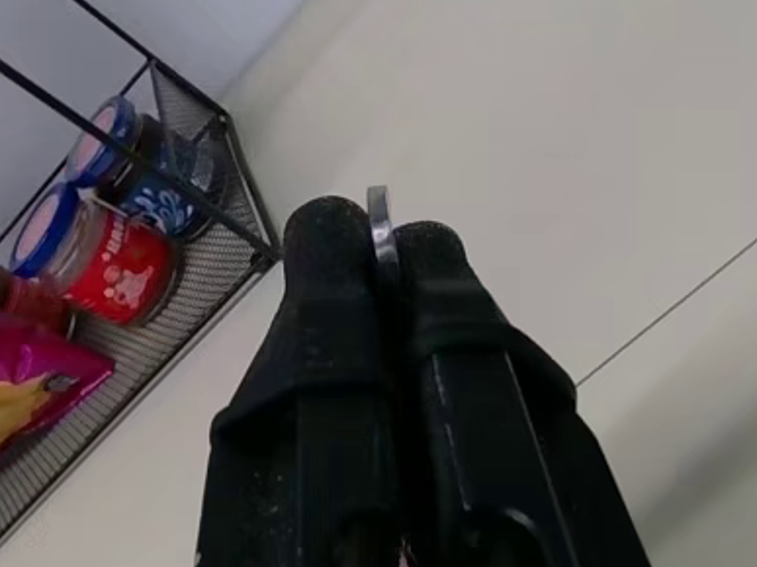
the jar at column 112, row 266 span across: 5.8 cm
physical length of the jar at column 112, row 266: 9.6 cm
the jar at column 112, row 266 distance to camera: 43.7 cm
